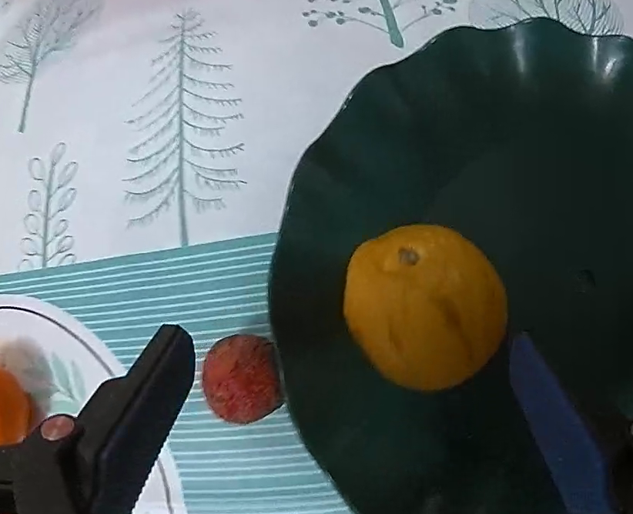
Q: How far off is the yellow-orange citrus fruit near (425, 307) from whoever took this picture? In cm, please. A rough figure will do. Spell it out.
A: Thirteen centimetres.
Q: Need the closer of the dark green scalloped plate near (543, 118) and the red bumpy fruit near (242, 380) to the camera.
A: The red bumpy fruit.
Q: Q: distance between the dark green scalloped plate near (543, 118) and the yellow-orange citrus fruit near (425, 307)? In cm, please. A rough figure will do. Spell it out.
A: Twelve centimetres.
Q: Please tell me the depth of the surface at (296, 186) as seen from the camera. In cm, please. A rough figure will do. Spell it out.
A: Seventeen centimetres.
Q: Please determine whether the surface at (98, 298) is closer to the camera than the surface at (290, 475).
A: Nope.
Q: quick q: the surface at (424, 325) farther from cam than the surface at (459, 28)?
A: Nope.
Q: i need the depth for the surface at (630, 428)
In cm, please. A rough figure will do. Spell it out.
A: Seven centimetres.
